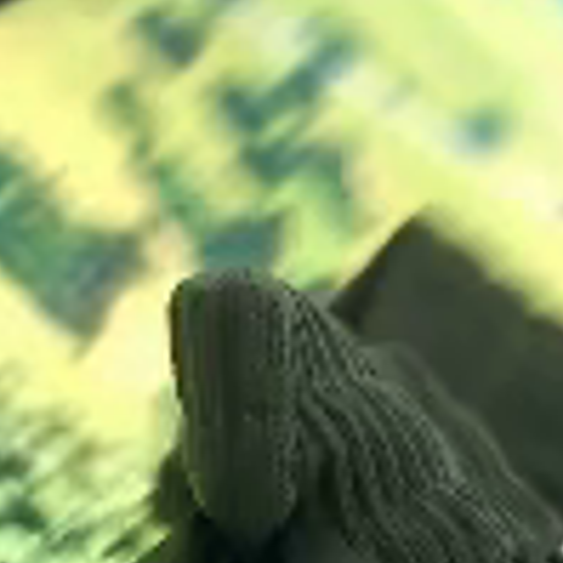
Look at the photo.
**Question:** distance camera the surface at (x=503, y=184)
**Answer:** Approx. 518mm

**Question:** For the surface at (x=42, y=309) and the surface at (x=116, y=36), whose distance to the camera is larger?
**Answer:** The surface at (x=116, y=36)

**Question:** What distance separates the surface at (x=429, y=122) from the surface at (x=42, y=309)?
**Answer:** Approx. 176mm

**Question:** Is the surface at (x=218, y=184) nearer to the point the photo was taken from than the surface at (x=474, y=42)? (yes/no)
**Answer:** Yes

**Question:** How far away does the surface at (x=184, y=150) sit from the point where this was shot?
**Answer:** Approx. 486mm

